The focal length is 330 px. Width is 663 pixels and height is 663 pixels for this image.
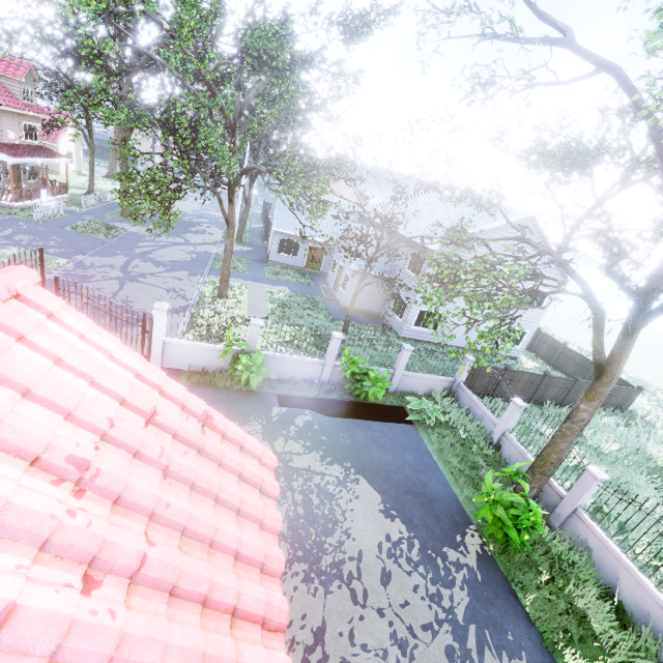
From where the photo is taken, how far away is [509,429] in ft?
42.7

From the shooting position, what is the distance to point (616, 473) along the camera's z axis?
45.0 feet

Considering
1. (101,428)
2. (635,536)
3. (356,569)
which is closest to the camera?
(101,428)

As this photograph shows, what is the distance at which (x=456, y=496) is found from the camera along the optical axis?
35.6 feet

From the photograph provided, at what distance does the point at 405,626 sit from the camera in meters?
7.08

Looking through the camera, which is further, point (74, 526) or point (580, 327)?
point (580, 327)

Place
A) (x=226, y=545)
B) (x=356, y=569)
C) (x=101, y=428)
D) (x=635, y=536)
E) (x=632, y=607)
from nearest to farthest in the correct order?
(x=101, y=428)
(x=226, y=545)
(x=356, y=569)
(x=632, y=607)
(x=635, y=536)

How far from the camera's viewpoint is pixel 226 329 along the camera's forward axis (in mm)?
16391

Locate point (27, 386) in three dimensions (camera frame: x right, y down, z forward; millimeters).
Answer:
(-2782, 507, 3033)

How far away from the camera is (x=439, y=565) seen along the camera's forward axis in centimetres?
854

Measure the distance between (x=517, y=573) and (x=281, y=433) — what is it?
25.0ft

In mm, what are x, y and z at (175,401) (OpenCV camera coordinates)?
(-2184, 980, 4645)

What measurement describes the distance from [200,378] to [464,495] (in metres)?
10.1

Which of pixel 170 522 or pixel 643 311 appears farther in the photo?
pixel 643 311

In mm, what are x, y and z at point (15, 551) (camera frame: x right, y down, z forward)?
(-2189, 1523, 2293)

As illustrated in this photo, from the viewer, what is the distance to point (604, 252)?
2906 centimetres

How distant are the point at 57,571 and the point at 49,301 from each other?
112 inches

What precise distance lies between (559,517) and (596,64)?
1227cm

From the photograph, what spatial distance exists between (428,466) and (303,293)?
1579 cm

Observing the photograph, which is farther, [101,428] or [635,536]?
[635,536]

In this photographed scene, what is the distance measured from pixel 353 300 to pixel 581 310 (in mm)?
62405

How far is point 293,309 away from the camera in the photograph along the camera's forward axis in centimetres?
2095

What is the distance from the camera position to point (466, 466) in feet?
40.0
